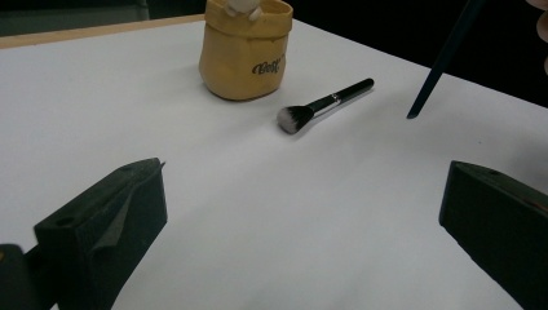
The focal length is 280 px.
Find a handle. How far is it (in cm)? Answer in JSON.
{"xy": [345, 91], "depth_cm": 28.7}
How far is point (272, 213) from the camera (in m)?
0.172
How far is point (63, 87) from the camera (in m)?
0.249
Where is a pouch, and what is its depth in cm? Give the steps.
Location: (243, 53)
Opposite edges: (204, 44), (285, 53)
Size in pixels = sqrt((285 - 204)^2 + (53 - 44)^2) = 81 px
Physical size: about 7.3 cm
Depth = focal length * physical size / size in pixels = 280 * 7.3 / 81 = 25.2 cm
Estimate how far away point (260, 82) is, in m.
0.258
